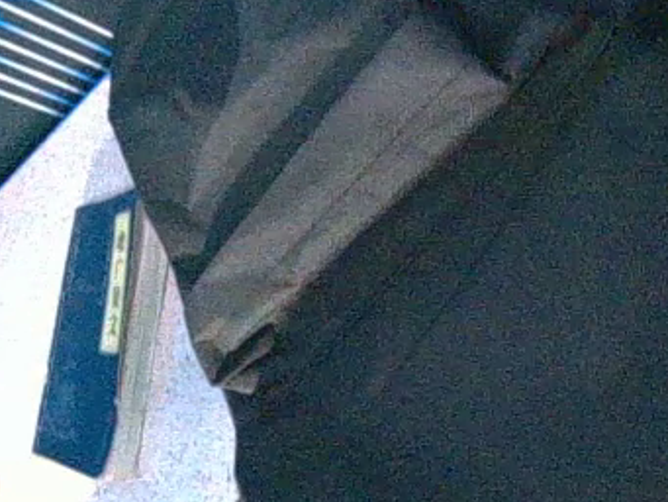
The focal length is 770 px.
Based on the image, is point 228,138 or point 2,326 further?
point 2,326

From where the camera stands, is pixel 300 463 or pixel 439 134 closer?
pixel 439 134

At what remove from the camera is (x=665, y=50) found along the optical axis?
23.7 cm

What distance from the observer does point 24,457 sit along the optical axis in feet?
2.016

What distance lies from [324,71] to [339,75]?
1.1cm

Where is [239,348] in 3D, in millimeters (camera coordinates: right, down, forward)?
(-42, 45, 363)

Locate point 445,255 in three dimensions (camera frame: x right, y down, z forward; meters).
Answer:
(0.044, 0.002, 0.295)

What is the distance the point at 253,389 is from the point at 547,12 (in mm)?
212

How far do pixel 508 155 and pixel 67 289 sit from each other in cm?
40.9

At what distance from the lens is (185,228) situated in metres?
0.385

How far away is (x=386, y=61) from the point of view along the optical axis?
27.0cm

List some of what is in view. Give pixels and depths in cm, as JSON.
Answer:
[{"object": "blue book", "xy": [102, 336], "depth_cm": 53.1}]

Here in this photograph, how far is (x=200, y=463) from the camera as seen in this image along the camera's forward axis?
448mm

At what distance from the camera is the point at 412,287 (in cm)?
30.6

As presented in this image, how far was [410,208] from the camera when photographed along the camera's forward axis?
0.996 ft

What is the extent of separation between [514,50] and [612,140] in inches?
1.75

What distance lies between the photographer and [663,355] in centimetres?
21.5

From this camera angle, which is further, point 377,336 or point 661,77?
point 377,336
